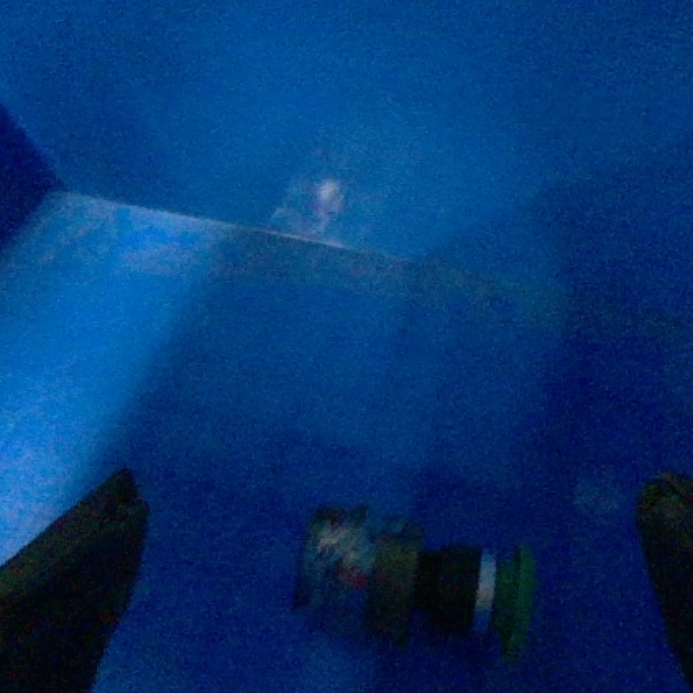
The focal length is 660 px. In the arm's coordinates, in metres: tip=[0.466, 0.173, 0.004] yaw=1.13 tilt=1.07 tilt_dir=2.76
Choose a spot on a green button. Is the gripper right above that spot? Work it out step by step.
Green button: at (424, 580)
Where the gripper would land: (401, 620)
Gap right in the picture ≈ 0.007 m
Gap up in the picture ≈ 0.015 m
Picture right, in the arm's axes = (cos(yaw), sin(yaw)) = (cos(1.13), sin(1.13)) = (0.427, 0.904)
Picture up, in the arm's axes = (-sin(yaw), cos(yaw)) = (-0.904, 0.427)
Move = gap right × picture right + gap up × picture up = 0.007 × (0.427, 0.904) + 0.015 × (-0.904, 0.427) = (-0.011, 0.013) m
Target = tip + move = (0.466, 0.173) + (-0.011, 0.013) = (0.455, 0.186) m
Length of the move = √((-0.011)² + 0.013²) = 0.017 m
Lined up (within 0.02 m)? 0.017 < 0.02, so yes
